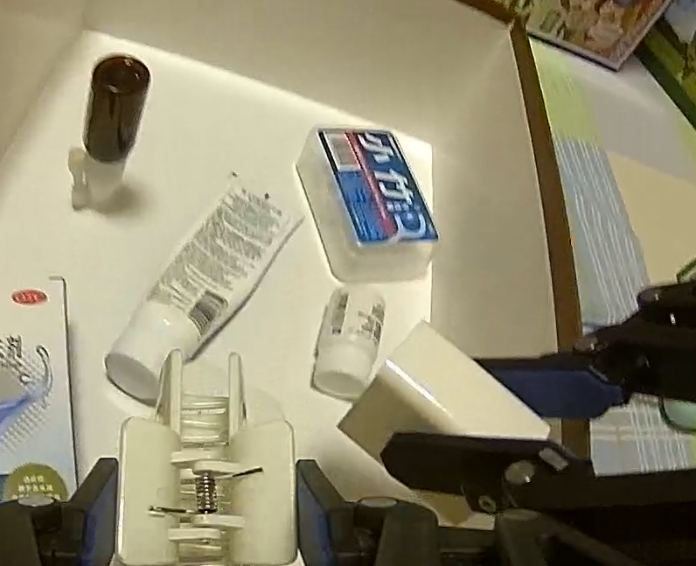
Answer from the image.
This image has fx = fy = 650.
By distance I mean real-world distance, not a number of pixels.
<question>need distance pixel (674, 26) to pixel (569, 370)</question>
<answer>62.4 cm</answer>
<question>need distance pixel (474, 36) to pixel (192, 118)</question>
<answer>16.8 cm</answer>
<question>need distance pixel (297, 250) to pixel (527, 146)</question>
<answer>12.7 cm</answer>
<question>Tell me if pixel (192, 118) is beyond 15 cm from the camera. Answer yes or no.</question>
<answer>Yes</answer>
